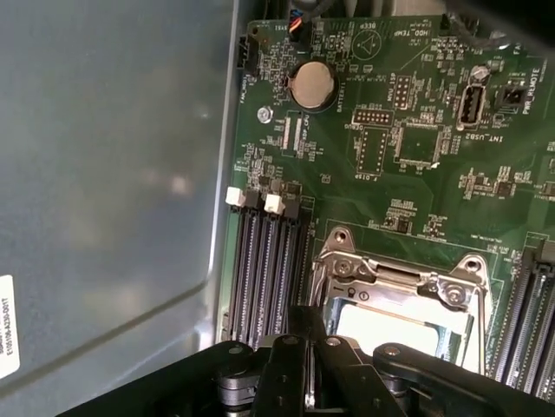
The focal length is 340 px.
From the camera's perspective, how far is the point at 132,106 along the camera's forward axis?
0.387 feet

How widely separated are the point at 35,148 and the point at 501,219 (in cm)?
16.0

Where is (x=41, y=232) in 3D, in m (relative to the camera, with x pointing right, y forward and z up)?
(-0.068, 0.097, -0.006)

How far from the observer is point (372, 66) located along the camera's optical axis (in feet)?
0.476

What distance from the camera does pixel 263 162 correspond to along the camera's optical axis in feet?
0.562

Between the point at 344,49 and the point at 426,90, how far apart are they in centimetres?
4.0

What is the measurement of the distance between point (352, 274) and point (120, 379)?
0.107 metres

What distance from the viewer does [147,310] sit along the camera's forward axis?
0.476ft

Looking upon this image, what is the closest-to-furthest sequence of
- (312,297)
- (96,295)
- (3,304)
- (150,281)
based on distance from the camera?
(3,304)
(96,295)
(150,281)
(312,297)

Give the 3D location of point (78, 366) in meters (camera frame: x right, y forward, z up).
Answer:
(-0.069, 0.118, -0.053)

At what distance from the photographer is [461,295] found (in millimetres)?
137

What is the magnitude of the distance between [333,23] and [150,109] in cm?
8.8

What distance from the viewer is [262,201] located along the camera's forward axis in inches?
6.24

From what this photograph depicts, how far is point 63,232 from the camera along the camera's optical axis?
0.103 meters

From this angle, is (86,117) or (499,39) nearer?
(86,117)

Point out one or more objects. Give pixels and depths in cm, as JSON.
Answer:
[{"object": "cpu", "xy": [390, 326], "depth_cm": 14.8}]

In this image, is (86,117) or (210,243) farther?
(210,243)

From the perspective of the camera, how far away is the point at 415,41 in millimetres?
137
